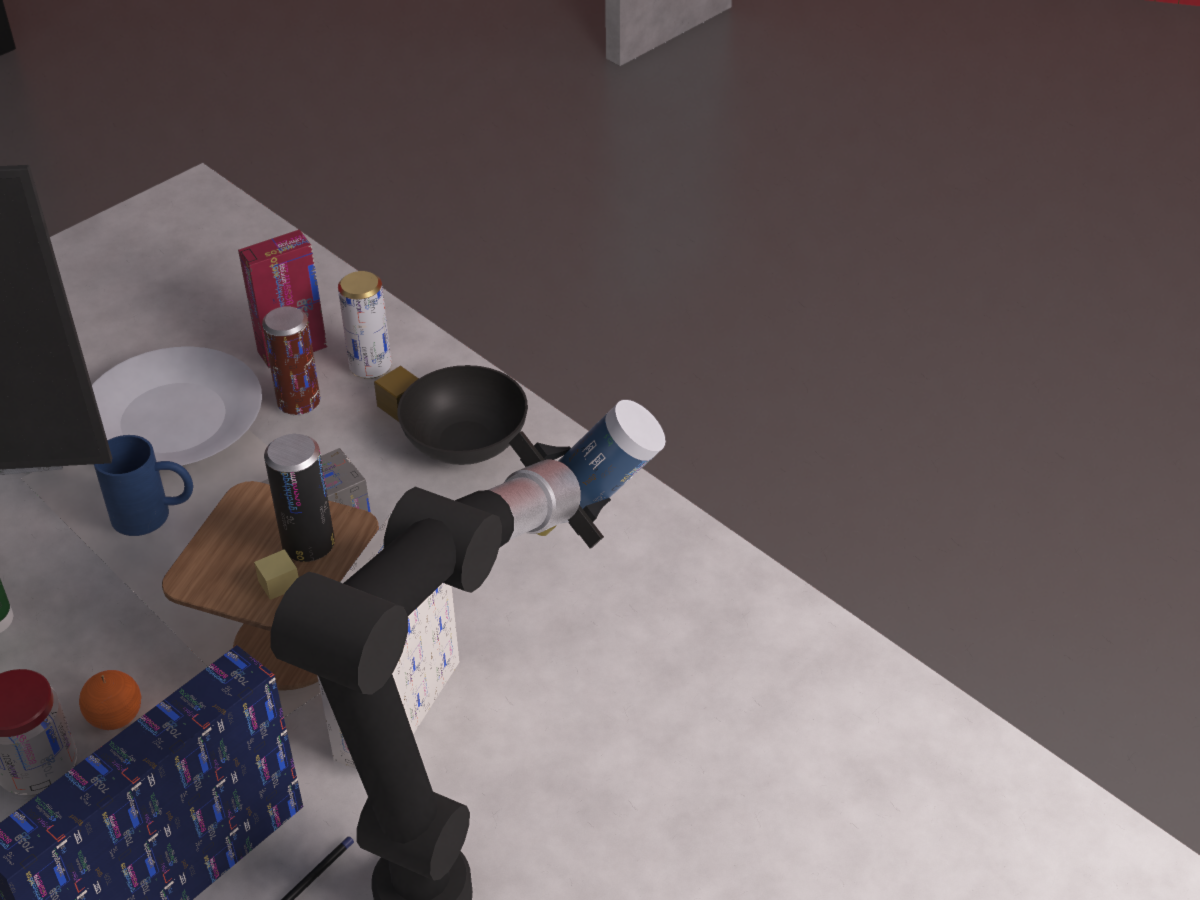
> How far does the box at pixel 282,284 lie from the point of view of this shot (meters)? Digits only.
2.11
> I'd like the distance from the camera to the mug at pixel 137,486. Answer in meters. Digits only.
1.92
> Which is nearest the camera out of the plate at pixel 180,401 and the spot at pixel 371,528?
spot at pixel 371,528
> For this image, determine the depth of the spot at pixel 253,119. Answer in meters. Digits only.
3.86
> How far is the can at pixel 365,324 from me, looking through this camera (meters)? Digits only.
2.10
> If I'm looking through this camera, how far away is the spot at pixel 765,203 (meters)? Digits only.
3.61
